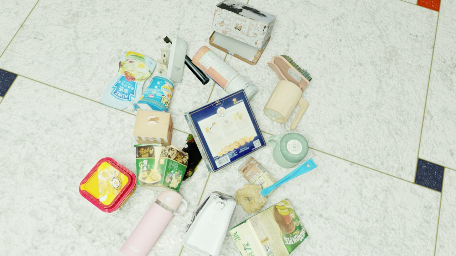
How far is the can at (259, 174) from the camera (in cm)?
91.6
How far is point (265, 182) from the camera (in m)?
0.82
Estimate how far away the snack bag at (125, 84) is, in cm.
100.3
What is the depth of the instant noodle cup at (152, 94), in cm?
96.5
